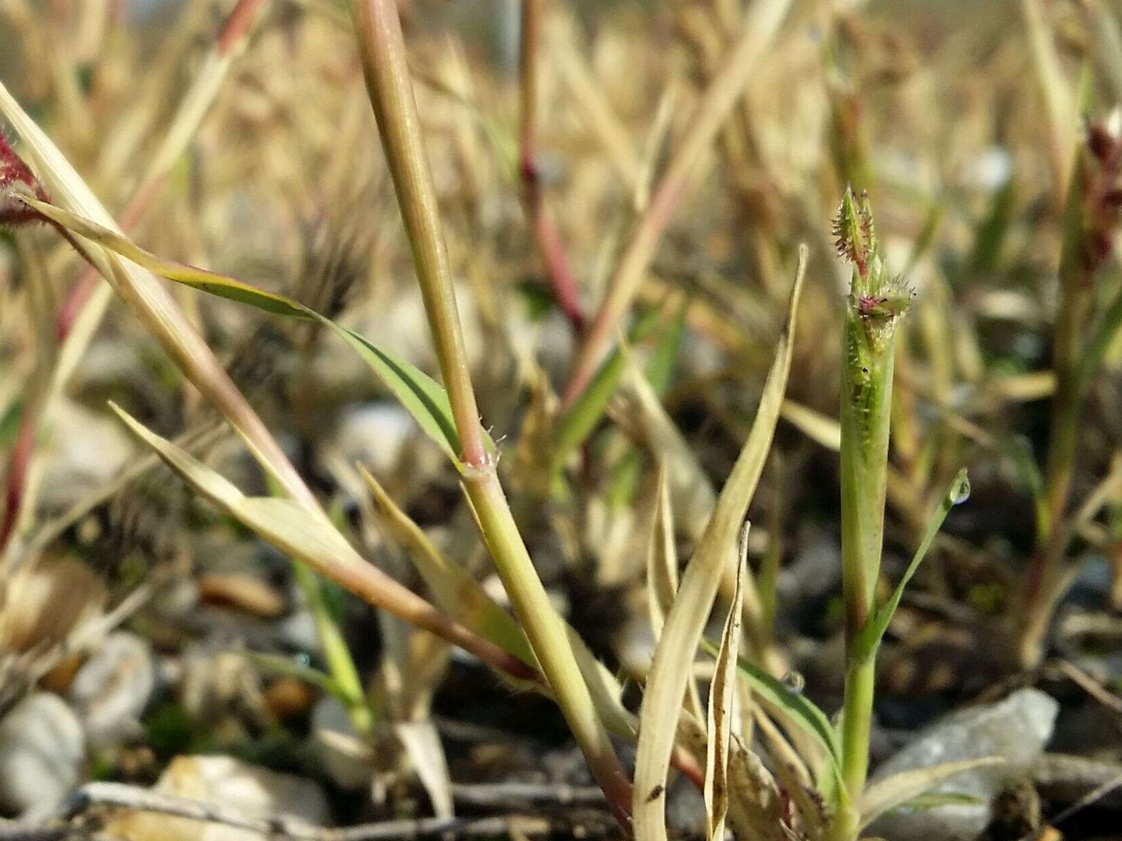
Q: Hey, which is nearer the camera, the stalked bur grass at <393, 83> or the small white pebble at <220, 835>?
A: The stalked bur grass.
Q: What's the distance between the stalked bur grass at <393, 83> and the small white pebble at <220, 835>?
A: Approximately 8.1 centimeters.
